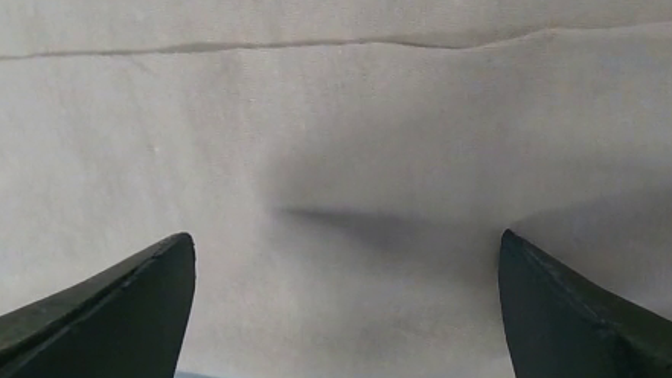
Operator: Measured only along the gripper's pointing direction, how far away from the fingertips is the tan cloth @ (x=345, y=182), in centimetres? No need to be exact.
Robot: 2 centimetres.
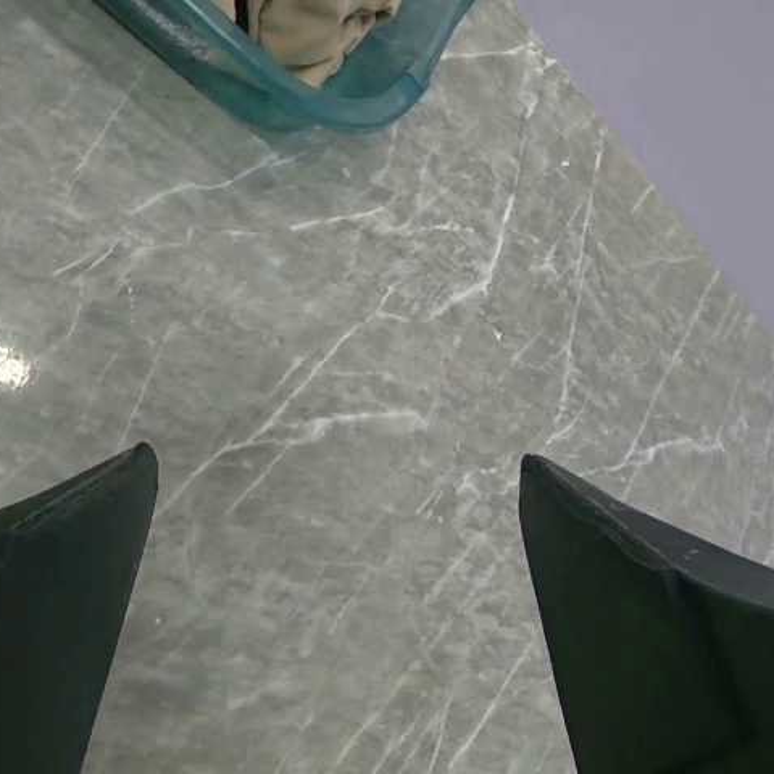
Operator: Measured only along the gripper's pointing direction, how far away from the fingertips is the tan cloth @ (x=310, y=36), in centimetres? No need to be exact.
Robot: 31 centimetres.
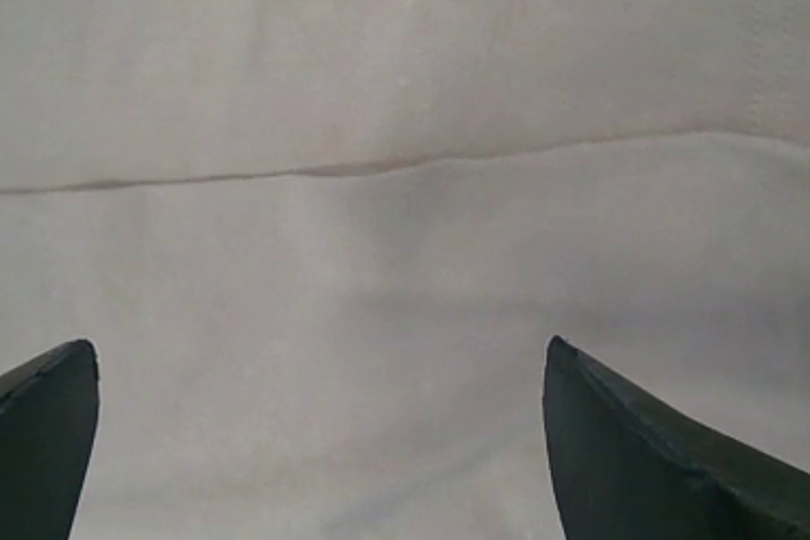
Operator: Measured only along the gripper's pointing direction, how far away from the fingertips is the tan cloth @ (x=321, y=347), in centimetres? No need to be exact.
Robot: 4 centimetres.
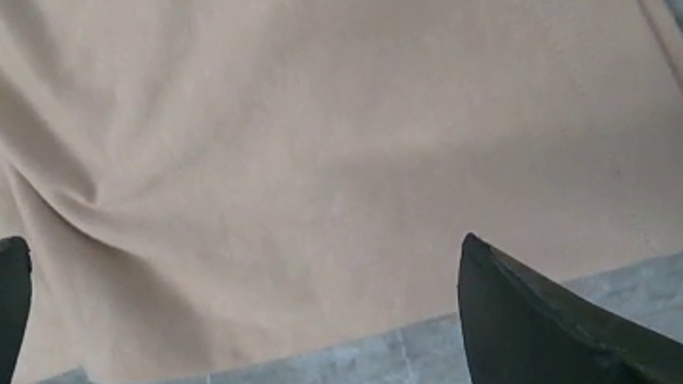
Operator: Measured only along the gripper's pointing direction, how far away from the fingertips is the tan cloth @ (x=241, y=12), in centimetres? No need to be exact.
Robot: 9 centimetres.
